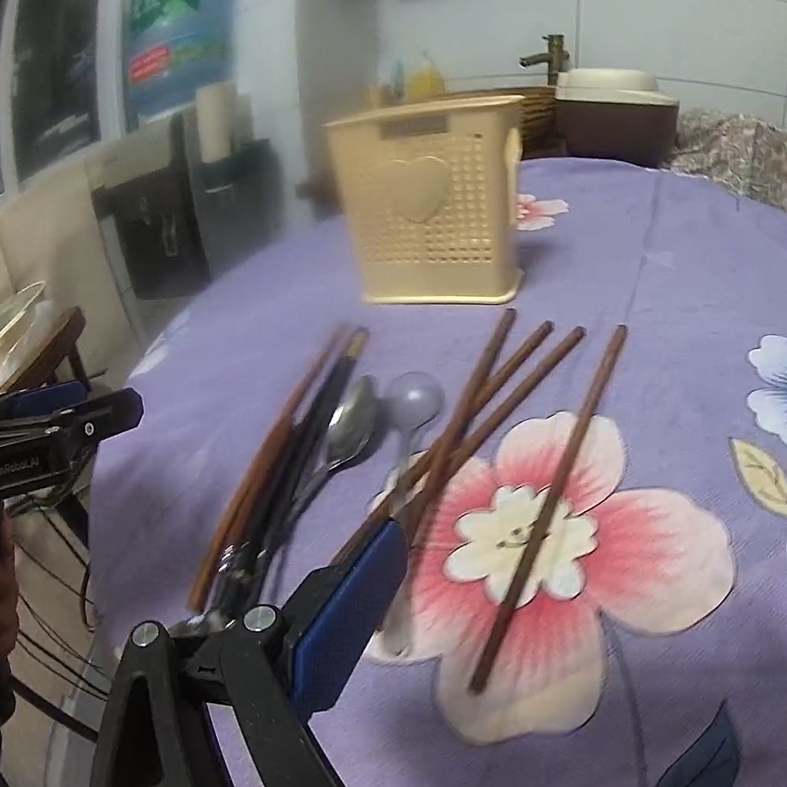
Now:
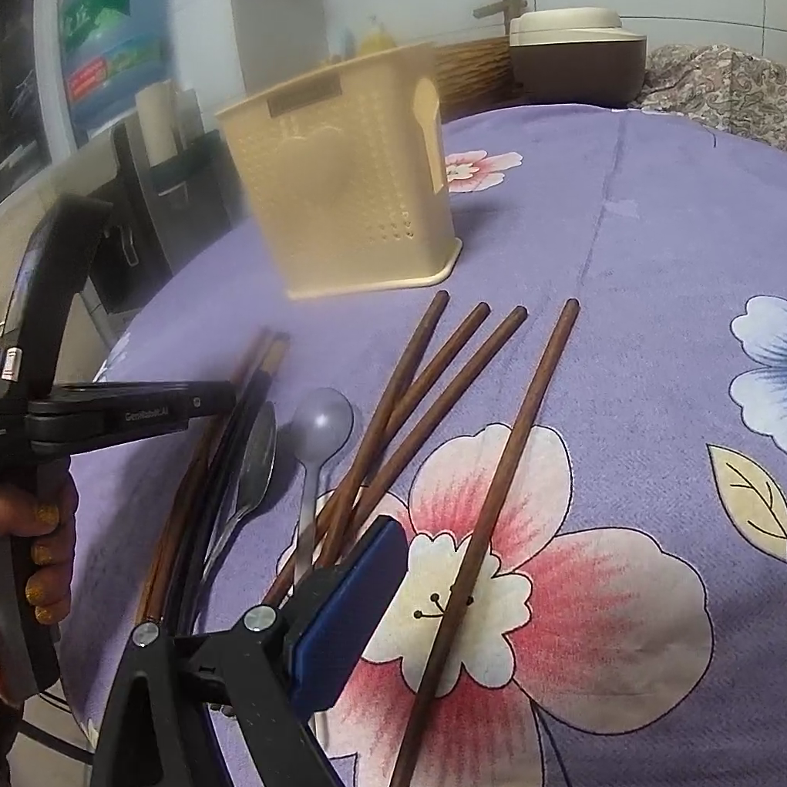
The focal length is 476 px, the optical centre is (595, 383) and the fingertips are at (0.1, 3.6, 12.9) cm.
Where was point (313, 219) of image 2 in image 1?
[403, 234]
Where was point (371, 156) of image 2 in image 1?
[466, 188]
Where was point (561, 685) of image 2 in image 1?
[620, 597]
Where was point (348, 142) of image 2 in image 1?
[448, 172]
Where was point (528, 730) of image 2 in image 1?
[593, 631]
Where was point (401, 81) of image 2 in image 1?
[499, 128]
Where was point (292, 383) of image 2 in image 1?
[375, 368]
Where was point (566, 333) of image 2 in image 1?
[618, 350]
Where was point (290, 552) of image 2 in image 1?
[385, 494]
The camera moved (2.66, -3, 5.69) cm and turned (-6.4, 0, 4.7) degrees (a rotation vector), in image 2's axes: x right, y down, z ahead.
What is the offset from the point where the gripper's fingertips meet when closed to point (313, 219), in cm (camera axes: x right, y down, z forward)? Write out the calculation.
Same point in image 1: (403, 234)
Lens distortion: too large to triangulate
Depth by eye ≈ 25.2 cm
Right of the camera ≈ -18.1 cm
Down from the camera ≈ -10.5 cm
Offset = (right, down, depth) − fingertips = (-18.1, -10.5, 25.2) − (0.1, 3.6, 12.9) = (-18.2, -14.1, 12.3) cm
If I closed now, would that point be between the fingertips? no
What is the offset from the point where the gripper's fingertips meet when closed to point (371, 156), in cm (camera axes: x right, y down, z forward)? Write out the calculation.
Same point in image 1: (466, 188)
Lens distortion: too large to triangulate
Depth by eye ≈ 22.6 cm
Right of the camera ≈ -12.7 cm
Down from the camera ≈ -12.9 cm
Offset = (right, down, depth) − fingertips = (-12.7, -12.9, 22.6) − (0.1, 3.6, 12.9) = (-12.8, -16.5, 9.7) cm
If I closed now, would that point be between the fingertips? no
